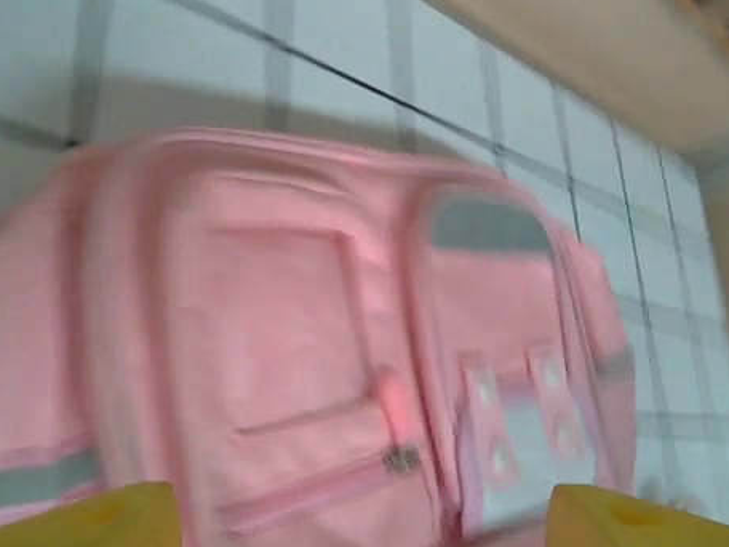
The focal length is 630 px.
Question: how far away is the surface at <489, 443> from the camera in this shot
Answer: Approximately 29 cm.

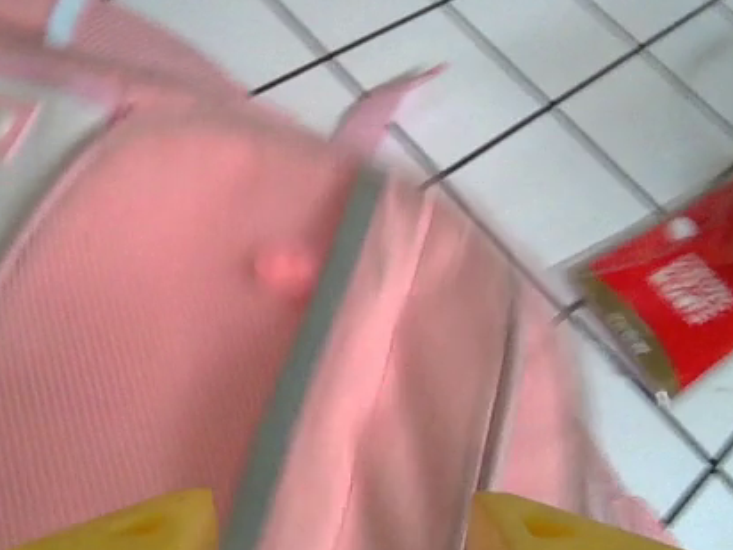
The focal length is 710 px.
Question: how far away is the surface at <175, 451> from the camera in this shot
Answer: Approximately 24 cm.

